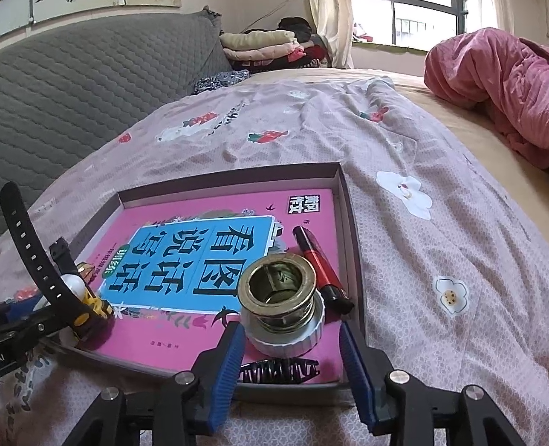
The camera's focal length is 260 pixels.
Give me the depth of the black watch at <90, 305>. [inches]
6.3 in
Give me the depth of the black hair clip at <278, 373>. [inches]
4.8 in
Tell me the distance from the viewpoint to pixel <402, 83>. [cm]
93.0 cm
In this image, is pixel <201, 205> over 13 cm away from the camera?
yes
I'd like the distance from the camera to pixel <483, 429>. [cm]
3.6 cm
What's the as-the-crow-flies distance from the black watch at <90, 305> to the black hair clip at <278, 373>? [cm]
15.4 cm
